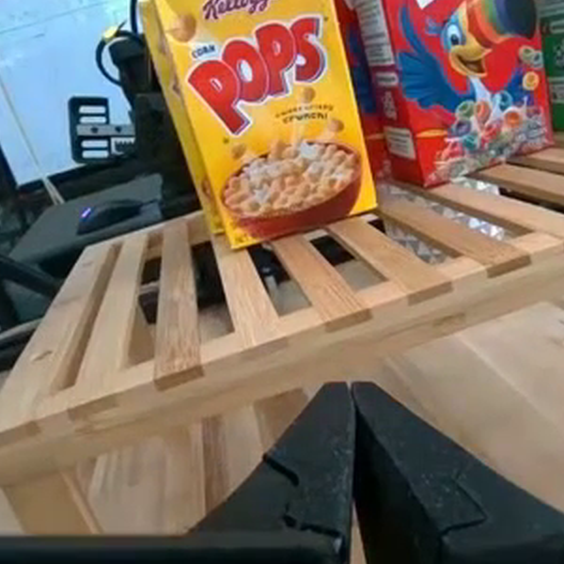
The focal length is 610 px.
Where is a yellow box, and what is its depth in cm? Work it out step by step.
Position in the image: (245, 12)
Endpoints: (186, 109), (346, 67)
Span in pixels = sqrt((346 - 186)^2 + (109 - 67)^2) = 165 px
True span ≈ 7.2 cm
Distance = focal length * true span / span in pixels = 610 * 7.2 / 165 = 26.6 cm
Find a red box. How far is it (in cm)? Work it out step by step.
Position in the image: (446, 12)
Endpoints: (372, 76), (542, 56)
Span in pixels = sqrt((542 - 372)^2 + (76 - 56)^2) = 171 px
True span ≈ 8.1 cm
Distance = focal length * true span / span in pixels = 610 * 8.1 / 171 = 28.9 cm
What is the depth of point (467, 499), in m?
0.06
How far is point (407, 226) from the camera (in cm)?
26.0
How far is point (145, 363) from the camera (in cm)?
19.8
